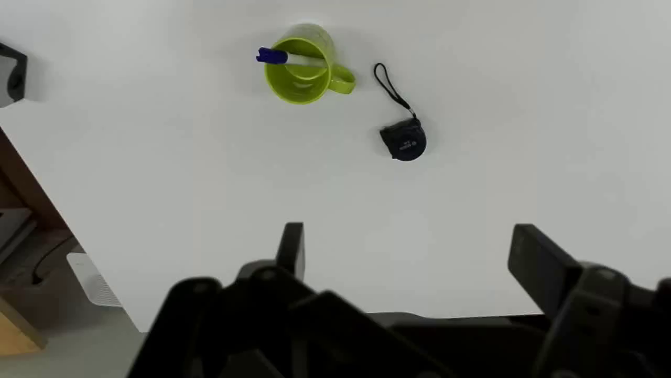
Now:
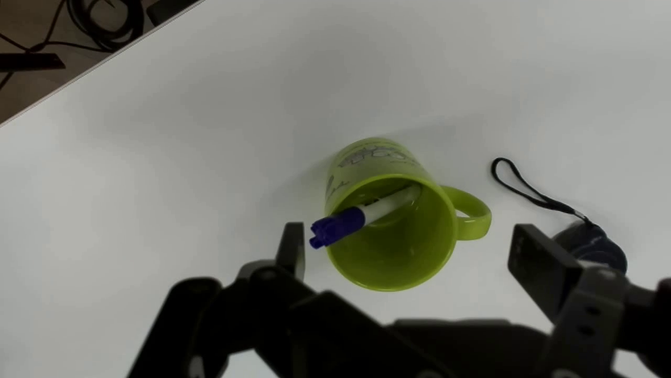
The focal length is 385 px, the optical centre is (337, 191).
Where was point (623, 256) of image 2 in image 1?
[424, 142]
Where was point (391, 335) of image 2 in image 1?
on the gripper
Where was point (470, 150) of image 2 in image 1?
[365, 52]
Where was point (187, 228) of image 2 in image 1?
[192, 40]
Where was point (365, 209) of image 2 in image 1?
[289, 55]
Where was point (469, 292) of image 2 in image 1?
[343, 139]
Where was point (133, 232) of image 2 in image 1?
[159, 31]
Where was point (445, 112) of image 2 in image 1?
[357, 24]
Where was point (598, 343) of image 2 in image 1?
on the gripper
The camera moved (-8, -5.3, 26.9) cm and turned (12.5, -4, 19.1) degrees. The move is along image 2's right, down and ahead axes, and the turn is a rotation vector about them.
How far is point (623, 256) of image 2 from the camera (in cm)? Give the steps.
In image 1: (424, 142)
Lens distortion: small
With the camera's turn undone = (424, 142) rotated by (-12.5, 4, -19.1) degrees = (444, 194)
Disparity in x = 444 - 623 = -179 px
Pixels from centre = 444 - 337 = 107 px
Depth = (focal length * move right - pixels from centre * move ahead) / disparity = (385 * (-8) - 107 * 26.9) / (-179) = (-3080 - 2878.3) / (-179) = -5958.3 / (-179) = 33.3 cm
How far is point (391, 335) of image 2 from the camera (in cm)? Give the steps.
In image 1: it moves with the camera, so can't triangulate
Depth ≈ 8.2 cm
